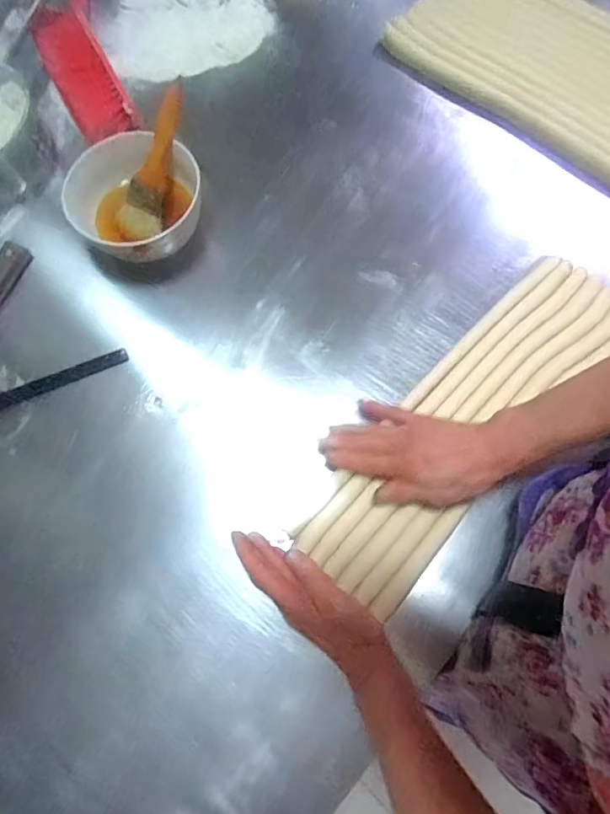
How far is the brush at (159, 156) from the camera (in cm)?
54.2
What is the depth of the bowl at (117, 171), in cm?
55.6
